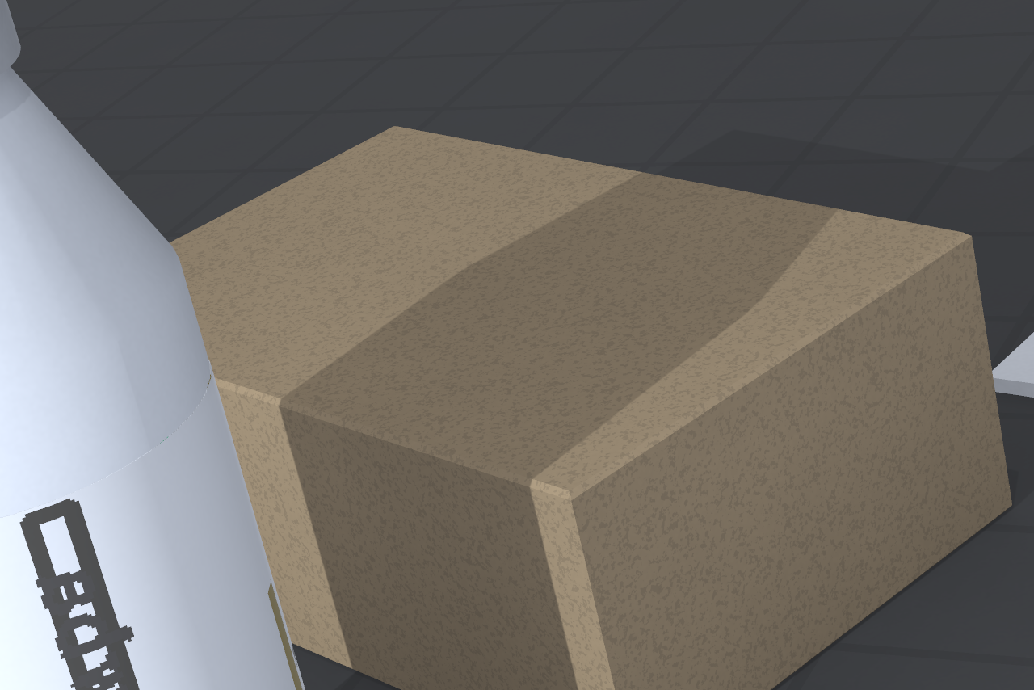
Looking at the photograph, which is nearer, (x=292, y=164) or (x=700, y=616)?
(x=700, y=616)

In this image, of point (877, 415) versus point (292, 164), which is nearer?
point (877, 415)

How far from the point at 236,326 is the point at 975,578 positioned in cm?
12.0

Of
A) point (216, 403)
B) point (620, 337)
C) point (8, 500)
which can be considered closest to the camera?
point (8, 500)

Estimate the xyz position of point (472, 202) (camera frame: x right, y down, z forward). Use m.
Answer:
(-0.007, -0.024, 0.437)

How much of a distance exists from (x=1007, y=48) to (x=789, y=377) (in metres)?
0.241

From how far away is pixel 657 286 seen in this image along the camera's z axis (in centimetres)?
39.1

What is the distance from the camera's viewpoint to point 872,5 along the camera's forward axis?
0.627m

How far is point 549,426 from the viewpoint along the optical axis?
35.7 cm

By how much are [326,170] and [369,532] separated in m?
0.104

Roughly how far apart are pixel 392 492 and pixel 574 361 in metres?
0.032

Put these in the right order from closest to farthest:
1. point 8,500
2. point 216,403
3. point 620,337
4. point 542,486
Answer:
point 8,500
point 216,403
point 542,486
point 620,337

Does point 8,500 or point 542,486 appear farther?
point 542,486

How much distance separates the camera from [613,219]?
0.418m

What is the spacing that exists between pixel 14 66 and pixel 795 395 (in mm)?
416

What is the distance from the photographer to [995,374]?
0.440 meters

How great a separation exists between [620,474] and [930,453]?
0.212ft

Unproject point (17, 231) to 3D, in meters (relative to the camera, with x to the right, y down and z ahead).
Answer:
(-0.054, -0.012, 0.284)

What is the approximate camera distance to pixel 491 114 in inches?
24.19

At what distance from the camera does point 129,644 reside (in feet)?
0.974

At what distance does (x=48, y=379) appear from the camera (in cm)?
28.3

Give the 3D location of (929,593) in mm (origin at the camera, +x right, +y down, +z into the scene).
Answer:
(61, 37, 388)

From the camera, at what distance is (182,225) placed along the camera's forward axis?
0.591 m
